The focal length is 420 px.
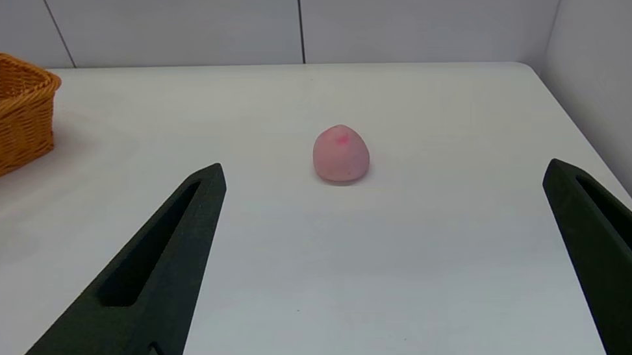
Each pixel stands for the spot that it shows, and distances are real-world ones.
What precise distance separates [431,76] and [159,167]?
1.329 ft

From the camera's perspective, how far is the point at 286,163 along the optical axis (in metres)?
0.47

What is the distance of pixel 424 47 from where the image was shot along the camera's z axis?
2.180ft

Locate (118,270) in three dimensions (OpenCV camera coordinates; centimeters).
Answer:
(-3.9, 1.9, 8.5)

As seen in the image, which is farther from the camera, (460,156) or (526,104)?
(526,104)

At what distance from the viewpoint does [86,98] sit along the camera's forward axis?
64.1 cm

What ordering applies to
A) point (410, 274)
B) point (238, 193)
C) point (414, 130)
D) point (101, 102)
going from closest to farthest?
point (410, 274) → point (238, 193) → point (414, 130) → point (101, 102)

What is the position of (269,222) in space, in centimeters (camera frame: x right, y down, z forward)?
(-4.3, 4.2, 39.1)

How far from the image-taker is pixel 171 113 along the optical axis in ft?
1.92

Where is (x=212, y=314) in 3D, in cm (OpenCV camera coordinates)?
(-7.7, 10.3, 31.6)

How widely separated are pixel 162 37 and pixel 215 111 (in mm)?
208

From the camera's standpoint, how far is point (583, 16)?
0.54m

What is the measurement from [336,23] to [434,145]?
286 mm

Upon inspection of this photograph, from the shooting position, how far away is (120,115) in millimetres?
587

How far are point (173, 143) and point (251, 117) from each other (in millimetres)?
103

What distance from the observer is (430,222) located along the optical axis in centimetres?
37.7

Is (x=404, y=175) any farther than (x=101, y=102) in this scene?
No

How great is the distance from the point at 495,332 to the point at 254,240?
210mm

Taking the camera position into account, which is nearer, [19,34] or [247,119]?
[247,119]

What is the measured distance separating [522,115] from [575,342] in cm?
32.7

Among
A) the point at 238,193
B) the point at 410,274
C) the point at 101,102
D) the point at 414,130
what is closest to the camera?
the point at 410,274

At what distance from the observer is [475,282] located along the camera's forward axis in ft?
1.04

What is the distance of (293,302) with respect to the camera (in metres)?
0.32
